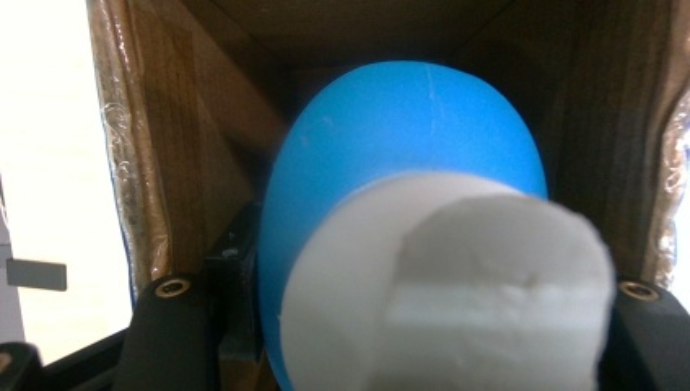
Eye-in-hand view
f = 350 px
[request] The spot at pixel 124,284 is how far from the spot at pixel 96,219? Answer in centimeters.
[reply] 5.4
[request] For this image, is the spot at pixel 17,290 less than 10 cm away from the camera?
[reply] no
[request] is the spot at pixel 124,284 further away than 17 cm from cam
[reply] yes
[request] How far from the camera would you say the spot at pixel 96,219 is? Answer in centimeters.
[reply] 26.2
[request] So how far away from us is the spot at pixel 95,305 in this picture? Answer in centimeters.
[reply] 27.4
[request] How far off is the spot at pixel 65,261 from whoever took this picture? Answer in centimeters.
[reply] 26.9
